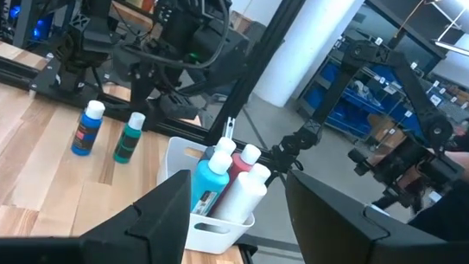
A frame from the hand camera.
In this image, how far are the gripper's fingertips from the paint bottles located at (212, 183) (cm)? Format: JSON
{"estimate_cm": 27.3}
